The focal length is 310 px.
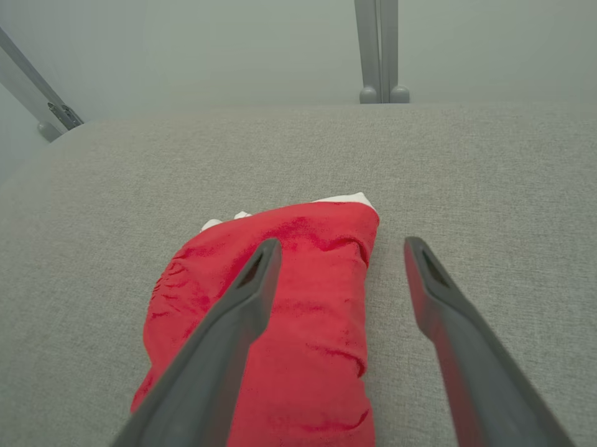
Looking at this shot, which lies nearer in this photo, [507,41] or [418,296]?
[418,296]

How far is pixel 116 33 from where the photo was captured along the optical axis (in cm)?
76.1

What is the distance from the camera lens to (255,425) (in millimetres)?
154

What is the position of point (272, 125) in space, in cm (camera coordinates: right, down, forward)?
(-3.4, -12.7, 40.0)

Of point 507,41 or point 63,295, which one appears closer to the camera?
point 63,295

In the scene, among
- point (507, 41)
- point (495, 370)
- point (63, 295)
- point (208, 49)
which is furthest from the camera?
point (208, 49)

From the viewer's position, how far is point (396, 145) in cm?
31.4

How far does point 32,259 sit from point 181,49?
59.9cm

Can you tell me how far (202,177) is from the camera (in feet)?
1.158

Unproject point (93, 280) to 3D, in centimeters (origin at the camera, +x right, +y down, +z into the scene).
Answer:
(-18.9, 5.3, 29.9)

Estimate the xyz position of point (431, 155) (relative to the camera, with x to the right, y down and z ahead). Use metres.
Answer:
(0.132, -0.068, 0.293)

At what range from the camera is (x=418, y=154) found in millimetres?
298

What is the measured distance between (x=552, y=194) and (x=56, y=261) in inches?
18.56

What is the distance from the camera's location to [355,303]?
7.05 inches

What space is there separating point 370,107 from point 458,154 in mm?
146

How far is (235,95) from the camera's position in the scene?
31.18 inches

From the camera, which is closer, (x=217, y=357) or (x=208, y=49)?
(x=217, y=357)

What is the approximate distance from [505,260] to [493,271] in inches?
0.54

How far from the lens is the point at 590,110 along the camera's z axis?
0.975 ft

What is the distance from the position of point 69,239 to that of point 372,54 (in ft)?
1.928

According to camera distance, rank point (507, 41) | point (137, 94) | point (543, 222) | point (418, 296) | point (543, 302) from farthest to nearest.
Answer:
1. point (137, 94)
2. point (507, 41)
3. point (543, 222)
4. point (543, 302)
5. point (418, 296)

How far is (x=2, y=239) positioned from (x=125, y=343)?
10.50 inches

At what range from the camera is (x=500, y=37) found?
1.622 feet
